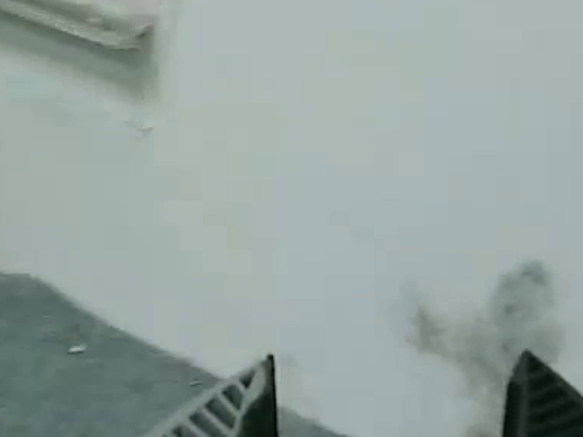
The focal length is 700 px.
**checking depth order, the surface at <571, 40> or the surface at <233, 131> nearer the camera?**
The surface at <571, 40>.

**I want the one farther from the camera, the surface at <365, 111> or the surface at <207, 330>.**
The surface at <207, 330>.

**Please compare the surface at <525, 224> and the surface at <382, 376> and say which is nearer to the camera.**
The surface at <525, 224>.

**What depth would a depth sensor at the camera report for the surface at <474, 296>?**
~45.3 cm.

